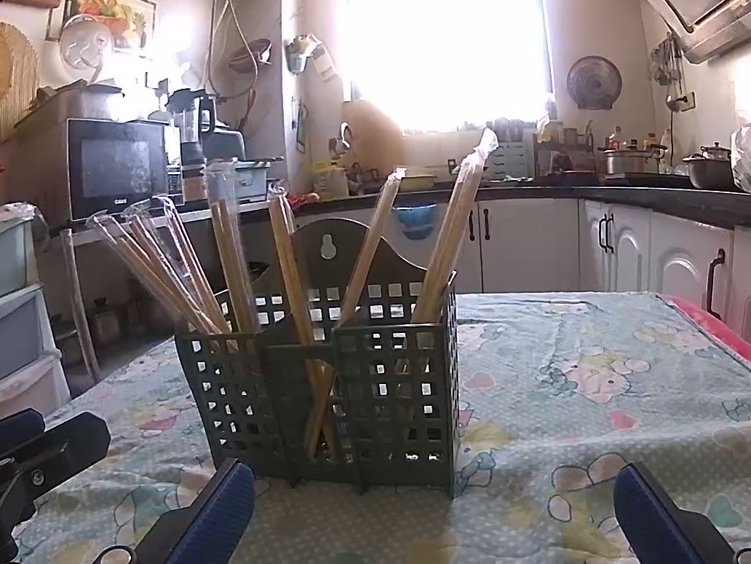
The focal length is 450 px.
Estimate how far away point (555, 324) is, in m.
0.553
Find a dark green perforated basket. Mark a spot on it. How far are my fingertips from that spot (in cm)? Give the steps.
Where the fingertips would meet: at (438, 466), depth ≈ 12.9 cm
Dark green perforated basket: at (395, 391), depth ≈ 24.7 cm
Forward = object depth − fingertip depth = 24.7 − 12.9 = 11.8 cm
Right of the fingertips ≈ -2.3 cm
Down from the fingertips ≈ -1.0 cm
Distance = √(forward² + right² + down²) = √(11.8² + (-2.3)² + (-1.0)²) = 12.1 cm
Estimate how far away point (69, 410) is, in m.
0.385
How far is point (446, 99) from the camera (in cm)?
216.5
